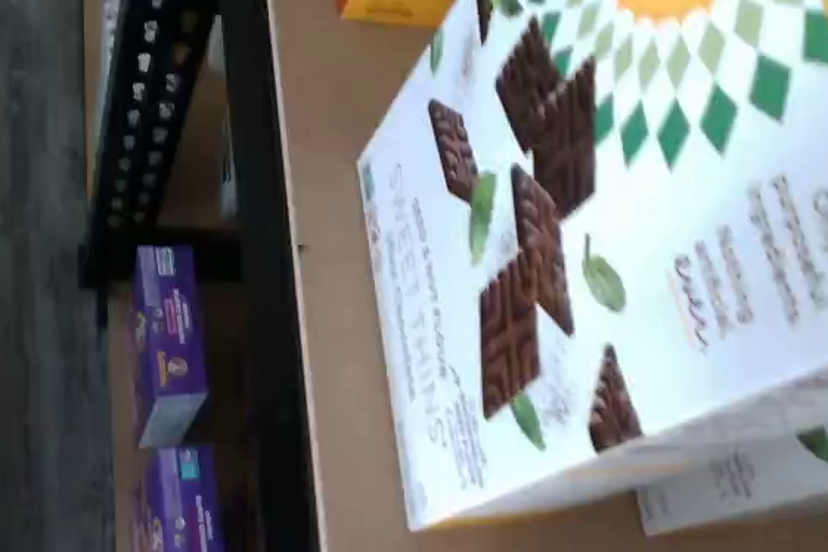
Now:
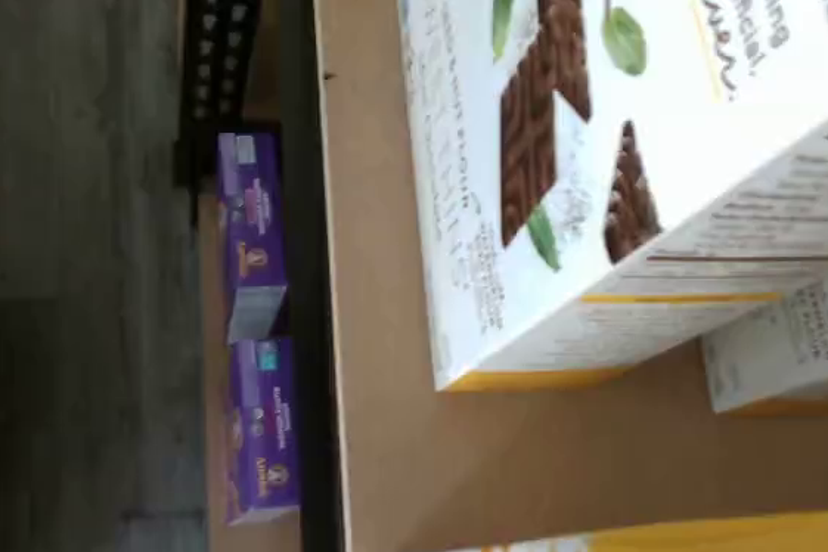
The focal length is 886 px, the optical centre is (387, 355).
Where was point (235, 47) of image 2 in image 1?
[154, 165]
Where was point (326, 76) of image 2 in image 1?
[300, 247]
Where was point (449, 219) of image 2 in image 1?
[424, 382]
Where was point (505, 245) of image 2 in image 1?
[487, 418]
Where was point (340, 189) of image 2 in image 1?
[317, 348]
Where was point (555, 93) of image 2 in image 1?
[537, 306]
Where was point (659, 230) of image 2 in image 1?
[640, 434]
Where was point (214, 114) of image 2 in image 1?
[128, 223]
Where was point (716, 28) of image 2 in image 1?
[690, 295]
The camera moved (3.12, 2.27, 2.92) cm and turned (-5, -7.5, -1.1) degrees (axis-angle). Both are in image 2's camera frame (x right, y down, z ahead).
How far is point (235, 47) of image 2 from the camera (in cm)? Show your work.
Same point in image 1: (154, 165)
Lens distortion: small
With the camera's turn undone = (154, 165) rotated by (5, 7.5, 1.1) degrees = (275, 85)
Parallax in x = 275 - 235 = 40 px
Pixels from centre = 275 - 387 = -112 px
Depth = (focal length * move right - pixels from centre * move ahead) / parallax = (886 * 3.12 - (-112) * 2.92) / 40 = (2764.32 - (-327.04)) / 40 = 3091.36 / 40 = 77.3 cm
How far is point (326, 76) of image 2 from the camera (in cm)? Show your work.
Same point in image 1: (300, 247)
Lens distortion: small
With the camera's turn undone = (300, 247) rotated by (5, 7.5, 1.1) degrees = (419, 167)
Parallax in x = 419 - 326 = 93 px
Pixels from centre = 419 - 387 = 32 px
Depth = (focal length * move right - pixels from centre * move ahead) / parallax = (886 * 3.12 - 32 * 2.92) / 93 = (2764.32 - 93.44) / 93 = 2670.88 / 93 = 28.7 cm
